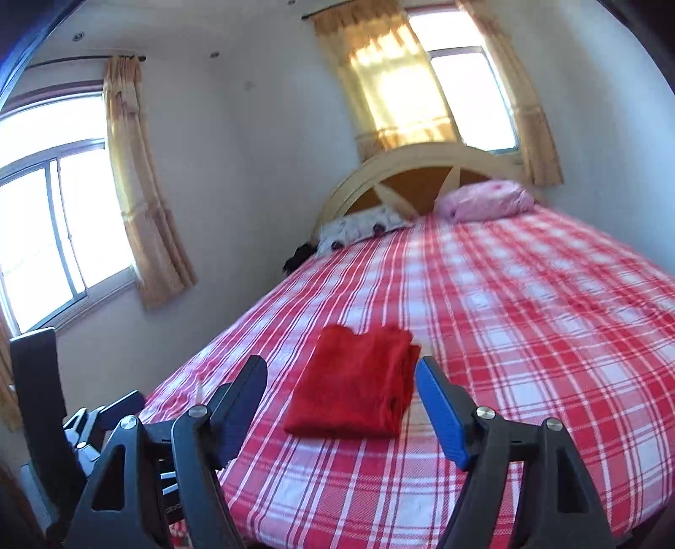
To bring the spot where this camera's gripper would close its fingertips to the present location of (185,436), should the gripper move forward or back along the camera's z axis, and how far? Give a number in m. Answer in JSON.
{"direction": "back", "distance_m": 0.070}

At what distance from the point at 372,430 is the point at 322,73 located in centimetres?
235.0

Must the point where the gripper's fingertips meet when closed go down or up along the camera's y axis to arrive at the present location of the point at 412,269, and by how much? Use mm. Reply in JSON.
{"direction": "up", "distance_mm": 115}

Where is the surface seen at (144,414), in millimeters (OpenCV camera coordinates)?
(-515, 324, 481)

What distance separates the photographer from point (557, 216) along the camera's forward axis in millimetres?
961

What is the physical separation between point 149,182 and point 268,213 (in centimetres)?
115.5

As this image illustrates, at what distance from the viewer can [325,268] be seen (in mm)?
1242

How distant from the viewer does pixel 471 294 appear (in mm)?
607

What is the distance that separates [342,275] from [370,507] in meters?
0.911

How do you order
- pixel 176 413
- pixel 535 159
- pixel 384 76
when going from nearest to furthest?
pixel 176 413 < pixel 535 159 < pixel 384 76

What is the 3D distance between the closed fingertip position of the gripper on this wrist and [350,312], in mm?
592

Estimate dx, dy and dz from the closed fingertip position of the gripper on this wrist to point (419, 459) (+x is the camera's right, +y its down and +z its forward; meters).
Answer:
(0.100, 0.176, 0.139)

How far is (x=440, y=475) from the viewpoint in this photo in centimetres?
23.5

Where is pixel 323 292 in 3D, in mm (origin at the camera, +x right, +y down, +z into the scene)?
(-61, 6, 951)

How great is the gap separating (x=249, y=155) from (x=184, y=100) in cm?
84.6

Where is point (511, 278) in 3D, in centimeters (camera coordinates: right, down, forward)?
(47.4, -3.5, 60.6)

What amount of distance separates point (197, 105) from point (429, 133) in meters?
1.929

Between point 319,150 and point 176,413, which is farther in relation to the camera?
point 319,150

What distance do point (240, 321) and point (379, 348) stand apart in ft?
2.147

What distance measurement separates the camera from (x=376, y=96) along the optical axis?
1515 millimetres

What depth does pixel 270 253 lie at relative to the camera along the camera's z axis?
235.1 centimetres

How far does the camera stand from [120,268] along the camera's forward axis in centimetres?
113.3

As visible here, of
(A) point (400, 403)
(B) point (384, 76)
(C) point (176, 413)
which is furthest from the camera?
(B) point (384, 76)

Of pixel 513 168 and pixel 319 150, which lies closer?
pixel 513 168

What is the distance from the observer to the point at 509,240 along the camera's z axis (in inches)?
34.04

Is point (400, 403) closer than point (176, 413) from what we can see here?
Yes

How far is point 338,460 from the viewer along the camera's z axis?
0.303m
